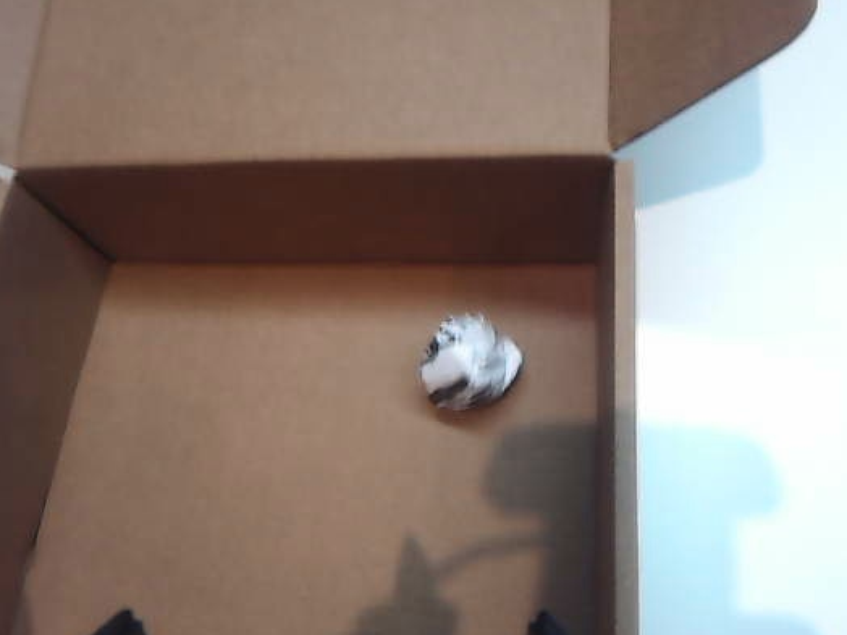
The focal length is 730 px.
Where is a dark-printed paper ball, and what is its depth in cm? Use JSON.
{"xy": [469, 362], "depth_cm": 23.2}
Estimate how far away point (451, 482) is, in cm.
24.3
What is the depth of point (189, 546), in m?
0.253
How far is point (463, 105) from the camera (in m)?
0.221
